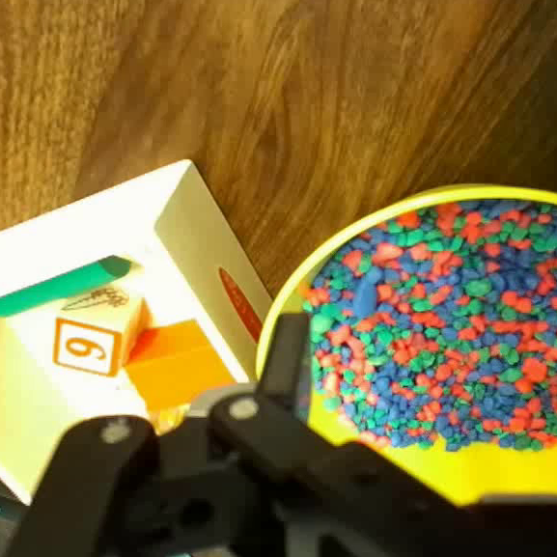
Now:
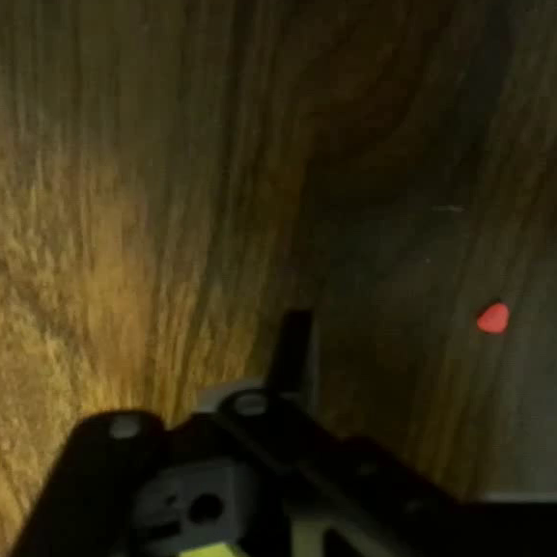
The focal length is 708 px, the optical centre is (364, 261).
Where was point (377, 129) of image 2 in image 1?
out of view
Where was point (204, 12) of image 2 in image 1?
out of view
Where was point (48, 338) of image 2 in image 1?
[407, 35]
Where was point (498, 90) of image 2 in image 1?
out of view
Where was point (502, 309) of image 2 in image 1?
out of view
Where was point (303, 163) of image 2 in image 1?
out of view
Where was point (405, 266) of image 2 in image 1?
out of view
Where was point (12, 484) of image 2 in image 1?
[335, 133]
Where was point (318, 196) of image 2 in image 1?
out of view
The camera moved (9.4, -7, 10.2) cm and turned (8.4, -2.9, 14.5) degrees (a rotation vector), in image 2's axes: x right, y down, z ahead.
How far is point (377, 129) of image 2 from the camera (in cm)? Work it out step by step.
In image 1: out of view, so can't triangulate
Depth by eye ≈ 16.5 cm
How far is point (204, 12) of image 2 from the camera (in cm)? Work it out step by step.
In image 1: out of view, so can't triangulate
Depth by eye ≈ 15.3 cm
